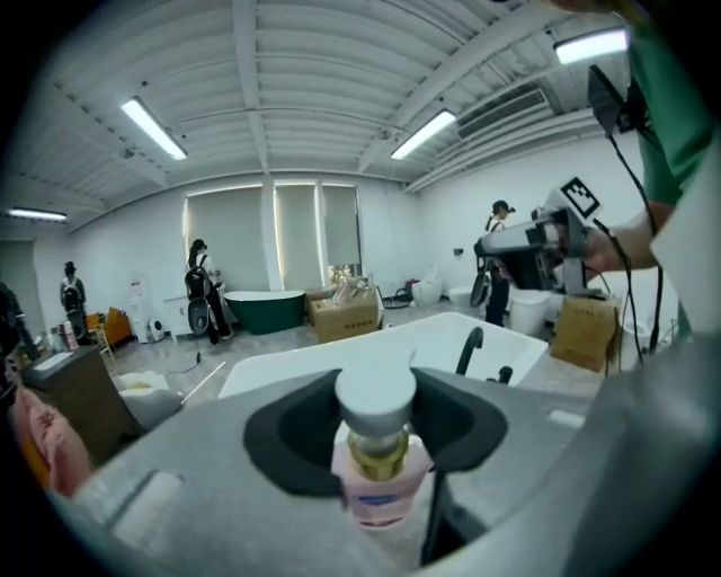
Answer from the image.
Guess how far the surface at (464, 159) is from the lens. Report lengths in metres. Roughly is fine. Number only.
2.2
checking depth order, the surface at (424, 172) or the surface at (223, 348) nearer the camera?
surface at (223, 348)
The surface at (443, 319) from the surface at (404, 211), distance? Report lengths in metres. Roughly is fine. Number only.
3.3
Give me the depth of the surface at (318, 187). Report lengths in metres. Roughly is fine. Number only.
3.0
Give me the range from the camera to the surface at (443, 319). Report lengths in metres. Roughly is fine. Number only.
1.2
